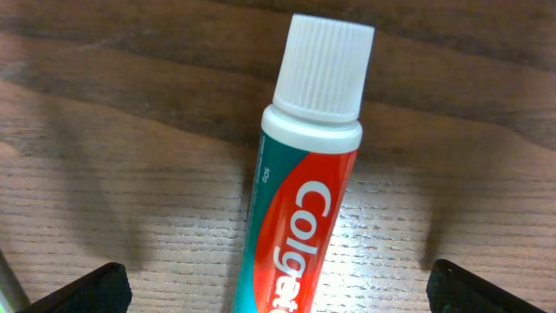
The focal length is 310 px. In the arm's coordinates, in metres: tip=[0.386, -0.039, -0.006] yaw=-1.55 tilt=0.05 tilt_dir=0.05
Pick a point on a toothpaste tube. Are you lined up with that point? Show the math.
Toothpaste tube: pixel (310, 136)
Where the gripper would land: (268, 277)
Offset right in the picture ≈ 0.008 m
Offset up in the picture ≈ 0.051 m
Picture right, in the arm's axes = (cos(yaw), sin(yaw)) = (cos(-1.55), sin(-1.55)) = (0.021, -1.000)
Picture up, in the arm's axes = (-sin(yaw), cos(yaw)) = (1.000, 0.021)
Move = offset right × picture right + offset up × picture up = 0.008 × (0.021, -1.000) + 0.051 × (1.000, 0.021) = (0.051, -0.007) m
New position = tip + move = (0.386, -0.039) + (0.051, -0.007) = (0.437, -0.046) m
Length of the move = √(0.051² + (-0.007)²) = 0.051 m
Lined up (within 0.02 m)? 0.051 ≥ 0.02, so no
